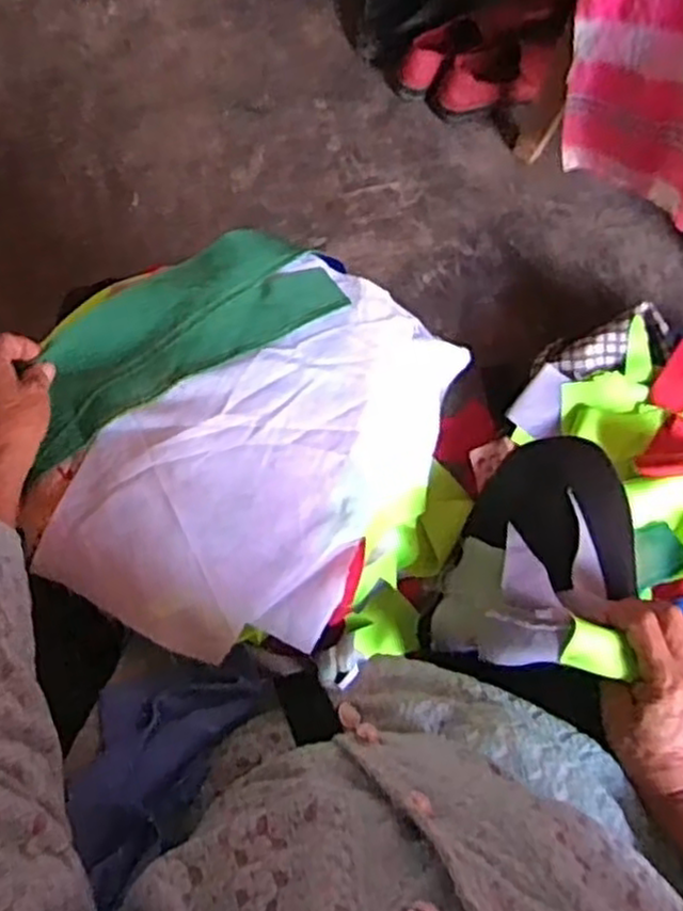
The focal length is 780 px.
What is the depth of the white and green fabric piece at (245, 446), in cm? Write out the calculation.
Opposite edges: (42, 357), (470, 357)
True size ≈ 33.4 cm
Apparent size = 470 - 42 = 428 px
Distance = focal length * true size / apparent size = 780 * 33.4 / 428 = 60.9 cm
